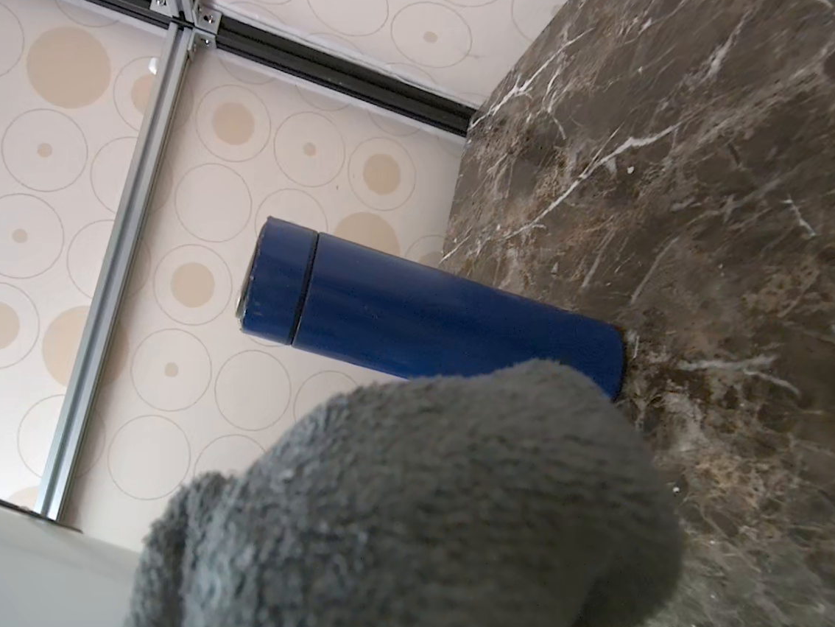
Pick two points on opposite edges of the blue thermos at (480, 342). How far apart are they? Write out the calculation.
True size ≈ 22.0 cm
Edge pixels: (247, 271), (621, 385)
Apparent size = sqrt((621 - 247)^2 + (385 - 271)^2) = 391 px
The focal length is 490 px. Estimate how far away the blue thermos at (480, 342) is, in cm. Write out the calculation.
Distance = focal length * true size / apparent size = 490 * 22.0 / 391 = 27.6 cm
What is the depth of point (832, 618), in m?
0.166
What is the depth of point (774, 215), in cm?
21.9
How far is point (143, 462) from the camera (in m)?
0.657
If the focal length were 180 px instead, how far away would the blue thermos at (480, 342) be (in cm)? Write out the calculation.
Distance = focal length * true size / apparent size = 180 * 22.0 / 391 = 10.1 cm
